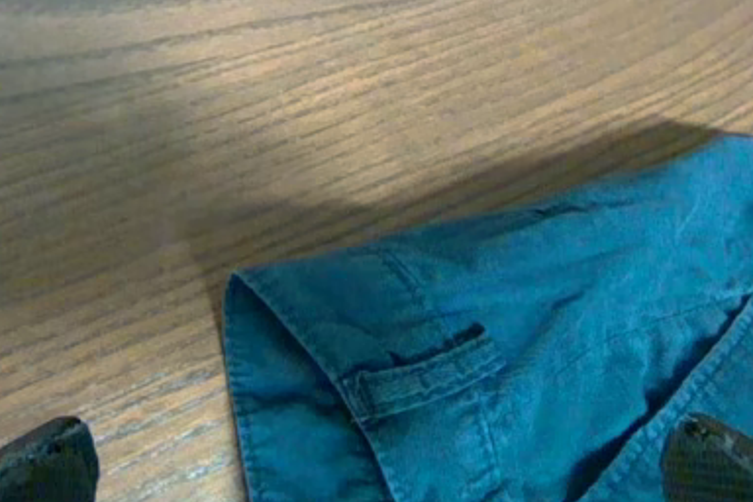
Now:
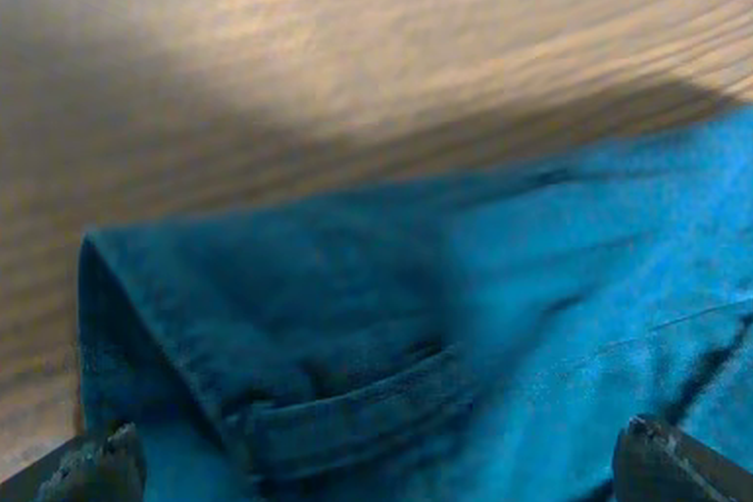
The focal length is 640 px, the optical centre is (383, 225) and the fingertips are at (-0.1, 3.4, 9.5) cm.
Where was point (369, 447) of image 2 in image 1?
[434, 396]
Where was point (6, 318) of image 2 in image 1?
[176, 337]
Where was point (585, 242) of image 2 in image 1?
[582, 255]
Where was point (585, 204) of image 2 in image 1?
[580, 228]
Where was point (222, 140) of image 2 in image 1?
[309, 202]
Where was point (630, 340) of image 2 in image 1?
[631, 330]
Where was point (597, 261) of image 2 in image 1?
[598, 272]
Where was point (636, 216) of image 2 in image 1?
[622, 234]
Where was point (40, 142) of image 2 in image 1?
[185, 214]
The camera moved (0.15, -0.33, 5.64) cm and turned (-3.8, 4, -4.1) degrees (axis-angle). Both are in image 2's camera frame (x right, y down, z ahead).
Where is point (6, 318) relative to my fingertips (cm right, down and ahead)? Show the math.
In image 1: (176, 337)
Lens distortion: small
Corrected for the turn = (176, 337) rotated by (3.8, -4, 4.1) degrees = (121, 279)
Shift in x = 121 - 6 = 115 px
Pixels from centre = 121 - 383 = -262 px
Depth = (focal length × move right - pixels from centre × move ahead) / shift = (640 × 0.15 - (-262) × 5.64) / 115 = (96 - (-1477.68)) / 115 = 1573.68 / 115 = 13.7 cm
Right of the camera = (x - centre x) × depth / focal length = (6 - 383) × 13.7 / 640 = -8.1 cm
Down from the camera = (y - centre y) × depth / focal length = (318 - 225) × 13.7 / 640 = 2.0 cm
From the fingertips = (right, down, depth) - fingertips = (-8.1, 2.0, 13.7) - (-0.1, 3.4, 9.5) = (-8.0, -1.4, 4.2) cm
Would closing now pinch that exact spot? no
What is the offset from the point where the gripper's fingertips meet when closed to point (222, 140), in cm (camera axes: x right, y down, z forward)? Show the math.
In image 1: (309, 202)
Lens distortion: small
Corrected for the turn = (309, 202) rotated by (3.8, -4, 4.1) degrees = (266, 152)
Shift in x = 266 - 222 = 44 px
Pixels from centre = 266 - 383 = -117 px
Depth = (focal length × move right - pixels from centre × move ahead) / shift = (640 × 0.15 - (-117) × 5.64) / 44 = (96 - (-659.88)) / 44 = 755.88 / 44 = 17.2 cm
Right of the camera = (x - centre x) × depth / focal length = (222 - 383) × 17.2 / 640 = -4.3 cm
Down from the camera = (y - centre y) × depth / focal length = (140 - 225) × 17.2 / 640 = -2.3 cm
From the fingertips = (right, down, depth) - fingertips = (-4.3, -2.3, 17.2) - (-0.1, 3.4, 9.5) = (-4.2, -5.7, 7.7) cm
Would closing now pinch that exact spot? no
